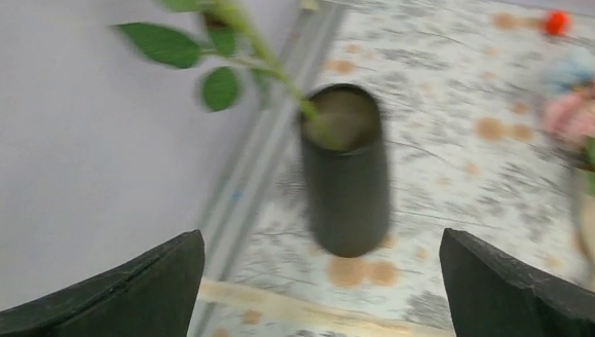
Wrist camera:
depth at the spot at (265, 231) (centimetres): 53.7
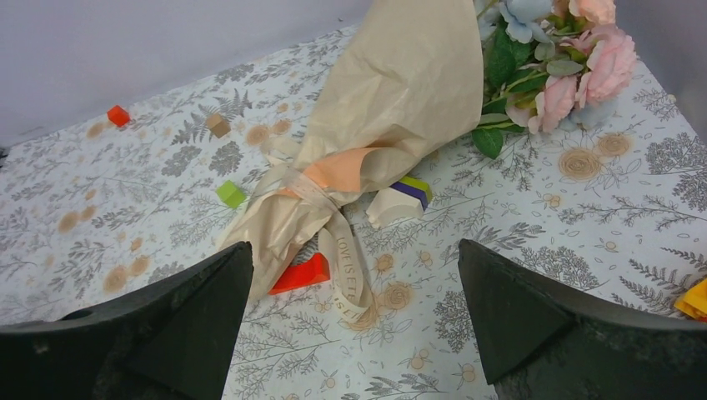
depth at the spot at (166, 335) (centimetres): 8.2
